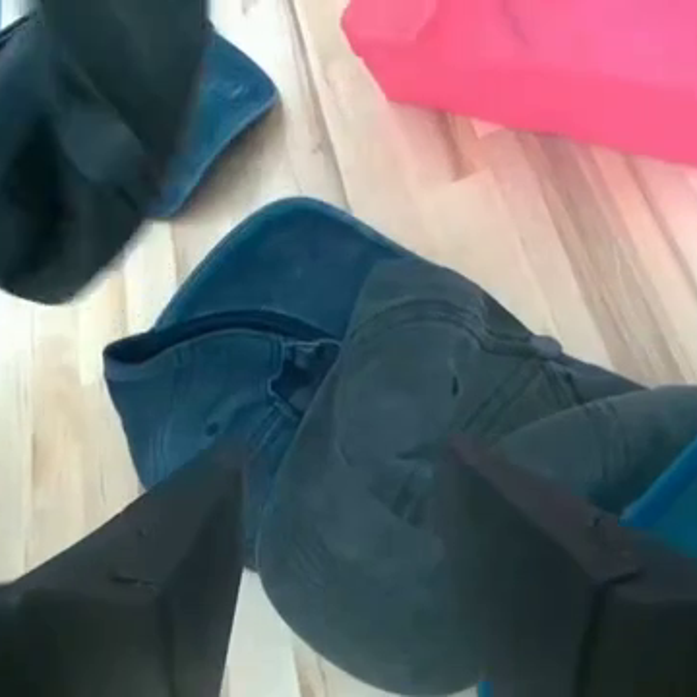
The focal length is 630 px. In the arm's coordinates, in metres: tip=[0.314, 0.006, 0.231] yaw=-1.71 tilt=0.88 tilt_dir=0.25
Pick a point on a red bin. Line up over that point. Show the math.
Red bin: pixel (661, 78)
Where the gripper would land: (514, 581)
Offset right in the image ≈ 0.112 m
Offset up in the image ≈ 0.227 m
Image right, in the arm's axes = (cos(yaw), sin(yaw)) = (cos(-1.71), sin(-1.71)) = (-0.139, -0.990)
Image up, in the arm's axes = (-sin(yaw), cos(yaw)) = (0.990, -0.139)
Move = offset right × image right + offset up × image up = 0.112 × (-0.139, -0.990) + 0.227 × (0.990, -0.139) = (0.209, -0.142) m
Target = tip + move = (0.314, 0.006) + (0.209, -0.142) = (0.523, -0.136) m
Distance to move = √(0.209² + (-0.142)²) = 0.253 m
Lined up already (within 0.02 m)? 0.253 ≥ 0.02, so no
